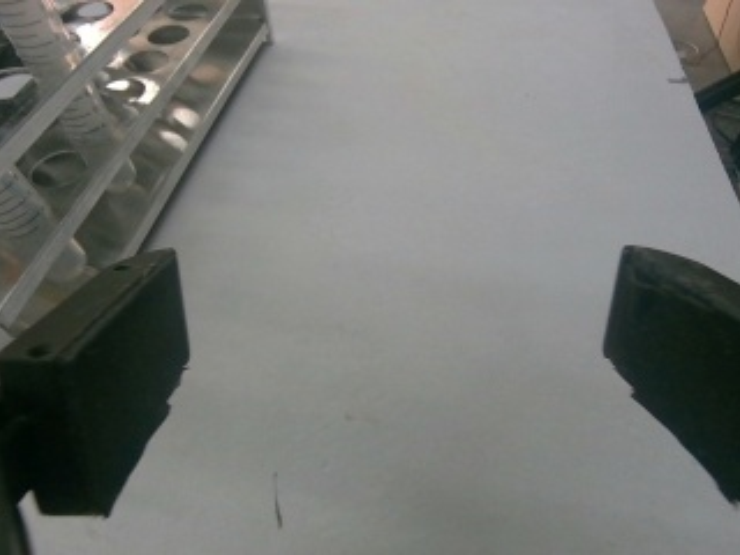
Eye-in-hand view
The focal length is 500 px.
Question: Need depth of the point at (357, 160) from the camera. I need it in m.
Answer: About 0.237 metres

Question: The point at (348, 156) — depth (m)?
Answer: About 0.238 metres

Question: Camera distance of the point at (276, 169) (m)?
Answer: About 0.233 metres

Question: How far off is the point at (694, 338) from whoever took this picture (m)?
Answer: About 0.078 metres

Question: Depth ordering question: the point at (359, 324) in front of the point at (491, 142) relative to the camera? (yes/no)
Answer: Yes

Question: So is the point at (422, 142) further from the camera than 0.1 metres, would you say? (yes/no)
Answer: Yes

